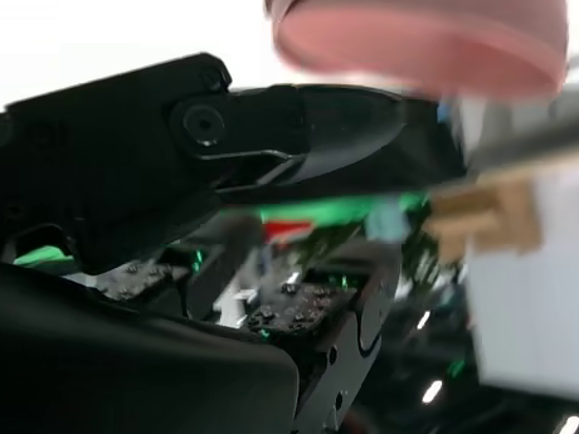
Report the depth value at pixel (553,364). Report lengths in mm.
2204 millimetres
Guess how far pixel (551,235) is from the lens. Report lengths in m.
2.116 metres
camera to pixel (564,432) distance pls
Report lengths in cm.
368.2 centimetres
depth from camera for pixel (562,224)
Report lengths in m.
2.073 metres
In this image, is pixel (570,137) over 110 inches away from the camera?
no
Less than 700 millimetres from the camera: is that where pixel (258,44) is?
yes
